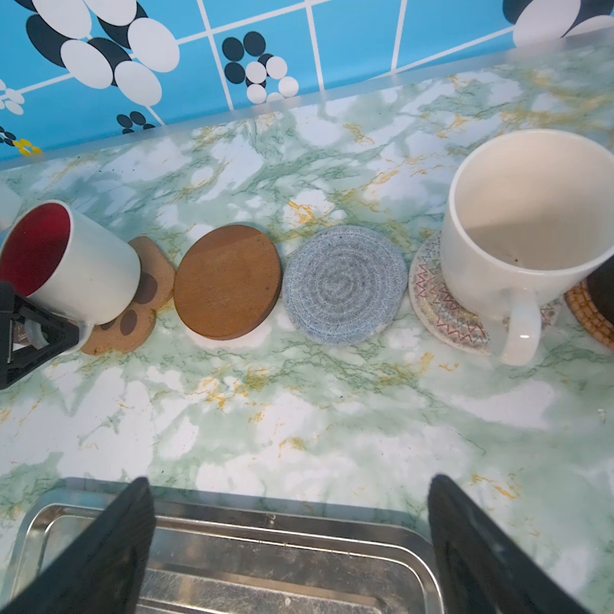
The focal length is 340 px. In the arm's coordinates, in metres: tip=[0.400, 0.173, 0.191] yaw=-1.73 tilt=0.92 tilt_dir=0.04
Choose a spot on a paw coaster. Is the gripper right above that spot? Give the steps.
Paw coaster: pixel (136, 314)
Where the gripper would land: (342, 479)
Offset right in the image ≈ -0.198 m
Offset up in the image ≈ 0.138 m
Image right, in the arm's axes = (cos(yaw), sin(yaw)) = (cos(-1.73), sin(-1.73)) = (-0.159, -0.987)
Image up, in the arm's axes = (-sin(yaw), cos(yaw)) = (0.987, -0.159)
Move = offset right × image right + offset up × image up = -0.198 × (-0.159, -0.987) + 0.138 × (0.987, -0.159) = (0.168, 0.173) m
Target = tip + move = (0.400, 0.173) + (0.168, 0.173) = (0.568, 0.346) m
Length of the move = √(0.168² + 0.173²) = 0.241 m
Lined up (within 0.02 m)? 0.241 ≥ 0.02, so no
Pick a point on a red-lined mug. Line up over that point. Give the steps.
Red-lined mug: pixel (83, 266)
Where the gripper would land: (342, 479)
Offset right in the image ≈ -0.190 m
Offset up in the image ≈ 0.144 m
Image right, in the arm's axes = (cos(yaw), sin(yaw)) = (cos(-1.73), sin(-1.73)) = (-0.159, -0.987)
Image up, in the arm's axes = (-sin(yaw), cos(yaw)) = (0.987, -0.159)
Move = offset right × image right + offset up × image up = -0.190 × (-0.159, -0.987) + 0.144 × (0.987, -0.159) = (0.172, 0.165) m
Target = tip + move = (0.400, 0.173) + (0.172, 0.165) = (0.572, 0.338) m
Length of the move = √(0.172² + 0.165²) = 0.238 m
Lined up to begin with (within 0.02 m)? 0.238 ≥ 0.02, so no
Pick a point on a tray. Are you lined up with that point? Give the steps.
Tray: pixel (250, 536)
Where the gripper would land: (342, 479)
Offset right in the image ≈ -0.070 m
Offset up in the image ≈ -0.038 m
Image right, in the arm's axes = (cos(yaw), sin(yaw)) = (cos(-1.73), sin(-1.73)) = (-0.159, -0.987)
Image up, in the arm's axes = (-sin(yaw), cos(yaw)) = (0.987, -0.159)
Move = offset right × image right + offset up × image up = -0.070 × (-0.159, -0.987) + (-0.038) × (0.987, -0.159) = (-0.026, 0.075) m
Target = tip + move = (0.400, 0.173) + (-0.026, 0.075) = (0.374, 0.248) m
Length of the move = √((-0.026)² + 0.075²) = 0.079 m
Lined up (within 0.02 m)? 0.079 ≥ 0.02, so no
